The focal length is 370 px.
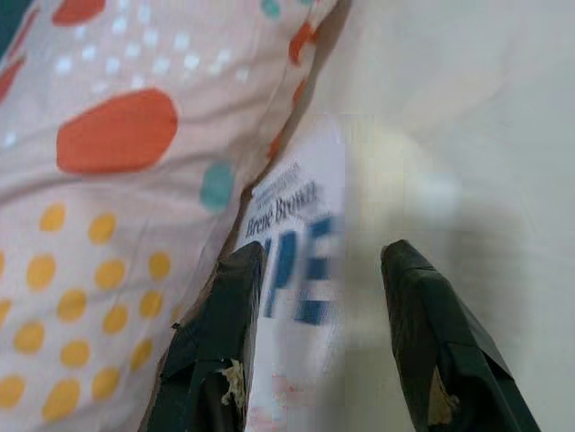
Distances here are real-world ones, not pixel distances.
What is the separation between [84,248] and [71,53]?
4.53 inches

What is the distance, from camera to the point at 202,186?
22.6 cm

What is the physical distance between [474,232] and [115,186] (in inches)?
6.48

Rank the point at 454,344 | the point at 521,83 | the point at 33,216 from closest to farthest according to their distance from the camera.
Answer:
the point at 454,344 < the point at 521,83 < the point at 33,216

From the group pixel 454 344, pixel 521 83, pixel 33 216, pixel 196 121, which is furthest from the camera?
pixel 196 121

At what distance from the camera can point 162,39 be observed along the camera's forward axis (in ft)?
0.65

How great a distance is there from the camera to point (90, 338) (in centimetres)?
19.1

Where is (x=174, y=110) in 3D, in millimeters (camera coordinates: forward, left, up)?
(202, 62, 58)

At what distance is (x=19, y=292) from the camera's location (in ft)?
0.55

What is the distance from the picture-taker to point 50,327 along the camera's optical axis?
17.6 centimetres

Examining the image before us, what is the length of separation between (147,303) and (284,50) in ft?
0.59

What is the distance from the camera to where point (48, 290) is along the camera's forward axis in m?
0.17

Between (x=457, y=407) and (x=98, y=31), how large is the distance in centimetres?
23.8

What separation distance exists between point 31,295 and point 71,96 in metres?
0.10

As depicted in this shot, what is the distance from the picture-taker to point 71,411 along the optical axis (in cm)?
19.1

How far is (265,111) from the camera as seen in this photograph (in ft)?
0.81

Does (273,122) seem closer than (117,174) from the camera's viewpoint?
No

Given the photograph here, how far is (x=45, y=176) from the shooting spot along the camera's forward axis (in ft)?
0.59

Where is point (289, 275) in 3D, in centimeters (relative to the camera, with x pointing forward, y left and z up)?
(15.4, -0.1, -2.4)

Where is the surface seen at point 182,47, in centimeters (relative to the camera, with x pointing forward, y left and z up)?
(20.0, 5.7, 9.1)

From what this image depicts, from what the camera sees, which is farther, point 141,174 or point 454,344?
point 141,174
